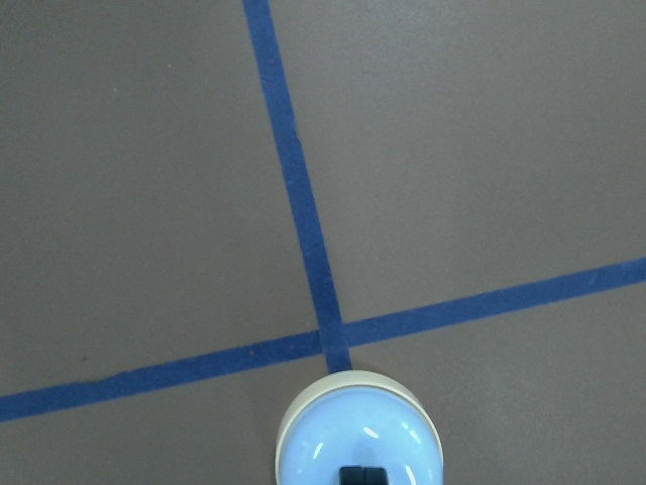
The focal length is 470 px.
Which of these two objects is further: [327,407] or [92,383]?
[92,383]

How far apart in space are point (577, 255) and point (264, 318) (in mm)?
130

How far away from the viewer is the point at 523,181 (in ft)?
0.619

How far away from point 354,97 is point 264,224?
0.062 metres

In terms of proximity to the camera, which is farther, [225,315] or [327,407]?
[225,315]

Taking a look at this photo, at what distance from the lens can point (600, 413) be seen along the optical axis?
7.55 inches

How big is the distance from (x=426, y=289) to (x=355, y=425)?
6.1 cm

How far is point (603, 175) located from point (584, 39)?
5.5 centimetres

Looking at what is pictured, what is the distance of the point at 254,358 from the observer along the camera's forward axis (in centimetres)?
18.6

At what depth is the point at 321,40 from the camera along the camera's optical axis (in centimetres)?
18.5

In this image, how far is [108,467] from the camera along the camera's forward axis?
0.605 ft

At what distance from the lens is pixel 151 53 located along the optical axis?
182 mm

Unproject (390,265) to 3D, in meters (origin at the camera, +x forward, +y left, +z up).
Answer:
(0.187, -0.027, -0.010)

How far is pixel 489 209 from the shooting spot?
0.188m

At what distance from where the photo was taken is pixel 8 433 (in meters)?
0.183

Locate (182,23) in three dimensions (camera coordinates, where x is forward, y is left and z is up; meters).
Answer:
(0.183, 0.055, 0.085)

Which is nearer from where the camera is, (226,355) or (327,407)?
(327,407)

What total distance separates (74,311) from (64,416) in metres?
0.042

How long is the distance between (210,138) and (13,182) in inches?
3.08

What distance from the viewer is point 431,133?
0.187 m

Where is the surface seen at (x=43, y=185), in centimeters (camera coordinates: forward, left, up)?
(18.2, 10.9, 2.2)
